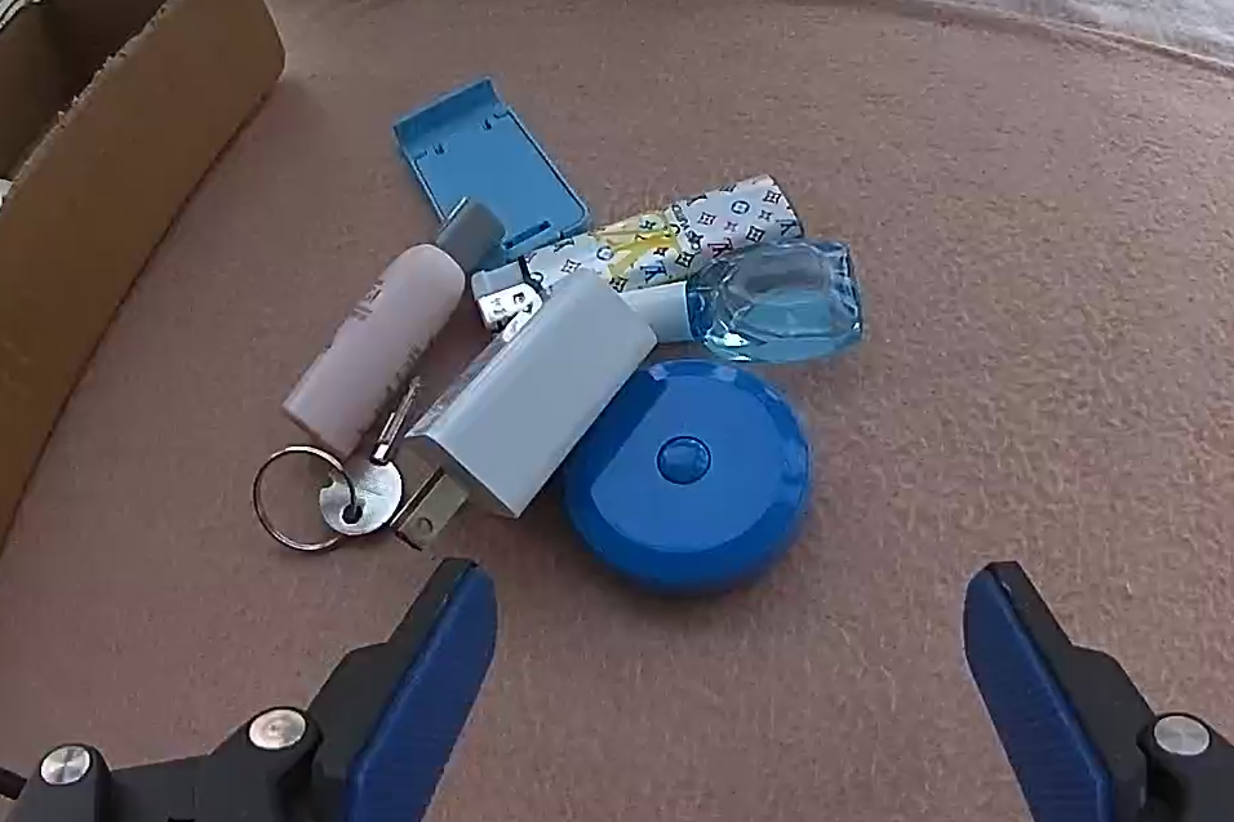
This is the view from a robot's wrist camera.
Q: If someone at the camera is told to take the leftmost of the two, which do they pick, the pink bottle at 403,312 or the round blue tape measure?
A: The pink bottle
Q: If a box is put right beside the round blue tape measure on its left-hand side in the picture, is it horizontally closer to the pink bottle at 403,312 than the round blue tape measure is?
A: Yes
